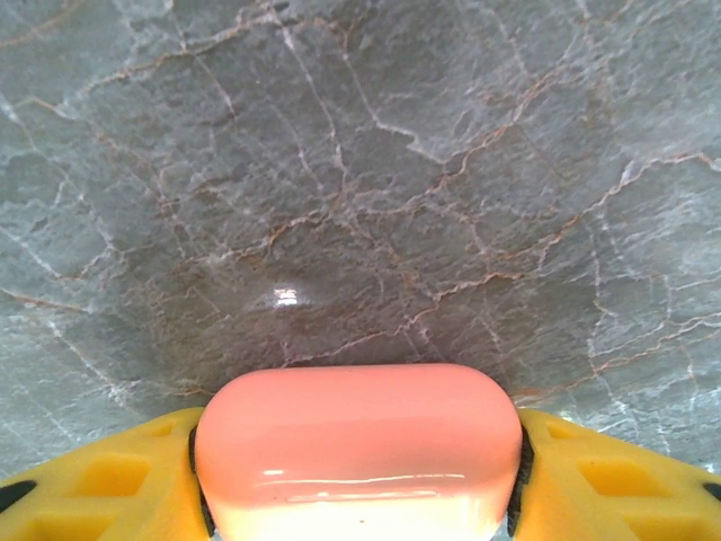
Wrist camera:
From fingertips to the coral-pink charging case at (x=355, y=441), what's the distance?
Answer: Looks like 0.9 inches.
